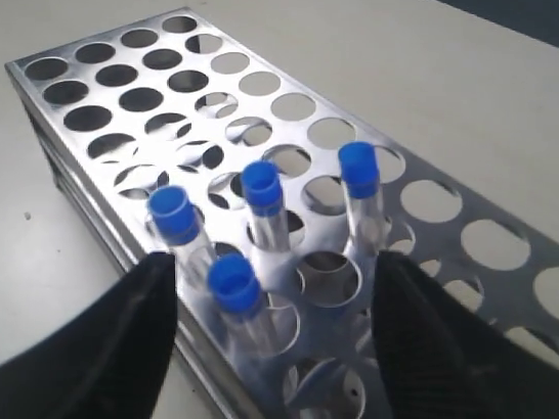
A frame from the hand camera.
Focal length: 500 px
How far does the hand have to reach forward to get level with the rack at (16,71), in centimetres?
The forward distance from the fingertips along the gripper's axis to the rack at (16,71) is 15.6 cm.

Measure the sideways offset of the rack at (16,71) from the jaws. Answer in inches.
The sideways correction needed to align the end effector with the rack at (16,71) is 5.2 in to the left.

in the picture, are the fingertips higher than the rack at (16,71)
No.

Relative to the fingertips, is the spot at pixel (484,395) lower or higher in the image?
In the image, the spot at pixel (484,395) appears lower than the fingertips.

